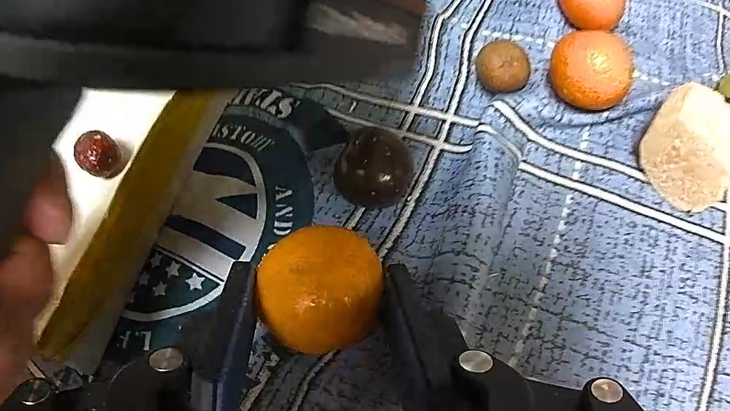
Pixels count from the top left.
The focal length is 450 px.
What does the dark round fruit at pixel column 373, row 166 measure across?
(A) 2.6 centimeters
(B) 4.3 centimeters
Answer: (A)
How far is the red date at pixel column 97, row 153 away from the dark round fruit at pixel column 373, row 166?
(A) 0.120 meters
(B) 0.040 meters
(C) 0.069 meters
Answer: (A)
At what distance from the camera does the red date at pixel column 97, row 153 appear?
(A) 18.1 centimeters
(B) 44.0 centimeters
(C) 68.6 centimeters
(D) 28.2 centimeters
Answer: (A)
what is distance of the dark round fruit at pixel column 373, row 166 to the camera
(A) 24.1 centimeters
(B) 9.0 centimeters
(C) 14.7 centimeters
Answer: (C)
